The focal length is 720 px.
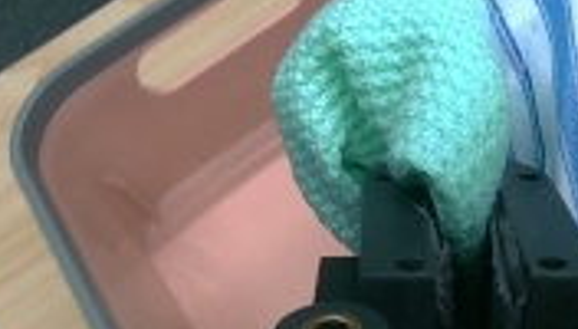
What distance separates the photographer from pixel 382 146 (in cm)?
10.1

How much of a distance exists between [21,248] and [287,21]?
0.174 metres

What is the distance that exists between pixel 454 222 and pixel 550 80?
27mm

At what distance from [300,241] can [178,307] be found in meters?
0.060

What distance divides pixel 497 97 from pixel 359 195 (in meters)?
0.025

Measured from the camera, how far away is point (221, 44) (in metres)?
0.331

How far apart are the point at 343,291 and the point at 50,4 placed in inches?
67.56

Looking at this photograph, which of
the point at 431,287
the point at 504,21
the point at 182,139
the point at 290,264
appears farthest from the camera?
the point at 182,139

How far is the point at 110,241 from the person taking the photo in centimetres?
30.4

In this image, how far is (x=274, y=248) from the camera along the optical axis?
12.65 inches

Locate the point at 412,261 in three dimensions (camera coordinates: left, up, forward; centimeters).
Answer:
(-1.5, -1.1, 8.2)

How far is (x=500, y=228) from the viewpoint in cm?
9.0

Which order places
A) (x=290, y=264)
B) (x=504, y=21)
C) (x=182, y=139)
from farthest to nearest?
(x=182, y=139) > (x=290, y=264) > (x=504, y=21)

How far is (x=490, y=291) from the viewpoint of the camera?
9.0 cm

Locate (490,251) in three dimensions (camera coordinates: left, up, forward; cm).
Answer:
(-2.7, -1.2, 9.2)

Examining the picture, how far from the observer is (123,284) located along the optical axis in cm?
27.4

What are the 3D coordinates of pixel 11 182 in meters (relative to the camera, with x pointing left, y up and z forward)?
(0.143, -0.011, 0.401)

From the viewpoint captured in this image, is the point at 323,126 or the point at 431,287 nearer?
the point at 431,287

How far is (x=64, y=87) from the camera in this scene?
0.980 feet

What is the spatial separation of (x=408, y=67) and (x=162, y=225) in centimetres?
26.7

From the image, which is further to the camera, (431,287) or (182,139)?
(182,139)

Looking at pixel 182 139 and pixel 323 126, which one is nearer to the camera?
pixel 323 126

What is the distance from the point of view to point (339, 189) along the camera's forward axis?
4.18 inches
